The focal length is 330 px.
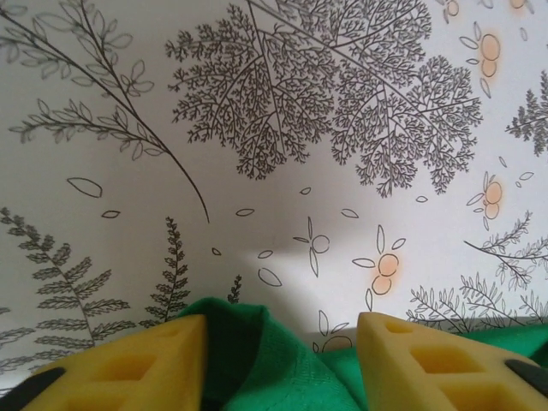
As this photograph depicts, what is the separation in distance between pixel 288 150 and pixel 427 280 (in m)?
0.08

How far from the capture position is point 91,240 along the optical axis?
8.8 cm

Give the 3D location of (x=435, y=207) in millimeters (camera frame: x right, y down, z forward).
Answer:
(63, 1, 132)

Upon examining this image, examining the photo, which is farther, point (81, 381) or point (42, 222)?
point (42, 222)

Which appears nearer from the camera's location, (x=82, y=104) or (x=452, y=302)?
(x=82, y=104)

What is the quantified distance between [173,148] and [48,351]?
0.209ft

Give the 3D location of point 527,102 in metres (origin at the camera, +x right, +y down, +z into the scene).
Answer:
(0.110, -0.045, 0.145)

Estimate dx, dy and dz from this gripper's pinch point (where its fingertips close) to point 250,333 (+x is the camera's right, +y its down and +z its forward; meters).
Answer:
(-0.010, 0.006, 0.011)

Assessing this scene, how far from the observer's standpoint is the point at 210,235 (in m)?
0.10

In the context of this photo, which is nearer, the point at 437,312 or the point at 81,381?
the point at 81,381

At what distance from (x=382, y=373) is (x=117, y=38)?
104 millimetres

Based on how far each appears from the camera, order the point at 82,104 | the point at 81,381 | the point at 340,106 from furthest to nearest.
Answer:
the point at 340,106 → the point at 82,104 → the point at 81,381

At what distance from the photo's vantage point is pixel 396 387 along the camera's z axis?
0.07 m

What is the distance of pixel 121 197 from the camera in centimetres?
9.0

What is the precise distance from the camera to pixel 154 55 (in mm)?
88

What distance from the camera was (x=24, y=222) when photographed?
0.08 m

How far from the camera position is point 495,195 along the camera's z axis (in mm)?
145

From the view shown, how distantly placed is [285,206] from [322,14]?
62 mm

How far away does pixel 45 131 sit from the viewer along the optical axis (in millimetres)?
82

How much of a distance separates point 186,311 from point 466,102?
13.0 centimetres

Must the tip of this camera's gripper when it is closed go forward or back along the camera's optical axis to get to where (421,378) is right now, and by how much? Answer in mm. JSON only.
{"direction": "back", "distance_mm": 34}

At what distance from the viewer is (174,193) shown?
9.5 cm

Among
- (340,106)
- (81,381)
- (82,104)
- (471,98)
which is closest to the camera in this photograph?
(81,381)

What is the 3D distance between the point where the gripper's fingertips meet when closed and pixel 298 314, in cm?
2.3

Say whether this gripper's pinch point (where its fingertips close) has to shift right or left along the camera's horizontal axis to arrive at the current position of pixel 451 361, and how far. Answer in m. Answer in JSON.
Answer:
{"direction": "right", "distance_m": 0.036}

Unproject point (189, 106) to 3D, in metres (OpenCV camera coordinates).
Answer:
(-0.024, -0.028, 0.093)

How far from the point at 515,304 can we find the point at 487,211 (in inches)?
2.11
